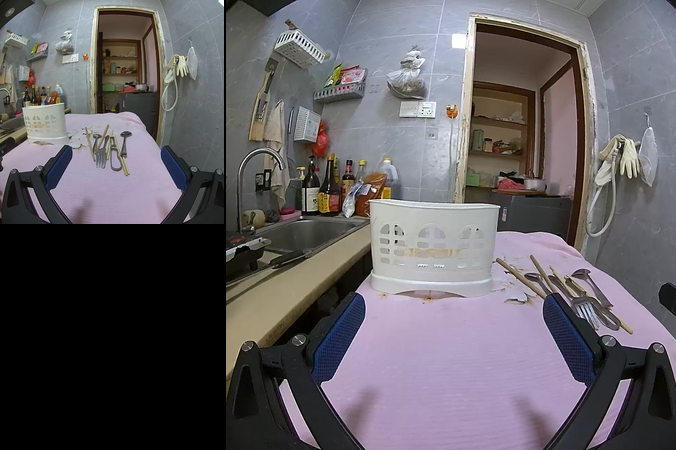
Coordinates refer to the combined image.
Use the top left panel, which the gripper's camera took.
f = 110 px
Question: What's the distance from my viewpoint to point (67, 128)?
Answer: Approximately 18.0 inches.

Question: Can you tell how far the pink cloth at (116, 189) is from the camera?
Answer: Approximately 5.9 inches.

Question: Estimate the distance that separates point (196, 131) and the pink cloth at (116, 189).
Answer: Approximately 30.9 inches.

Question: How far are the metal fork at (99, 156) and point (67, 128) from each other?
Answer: Approximately 10.9 inches.

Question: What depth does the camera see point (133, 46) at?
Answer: Approximately 82.3 inches.

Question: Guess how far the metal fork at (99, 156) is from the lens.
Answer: Approximately 9.8 inches.

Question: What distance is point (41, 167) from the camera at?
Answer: Approximately 2.5 inches.

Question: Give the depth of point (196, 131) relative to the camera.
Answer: Approximately 23.9 inches.

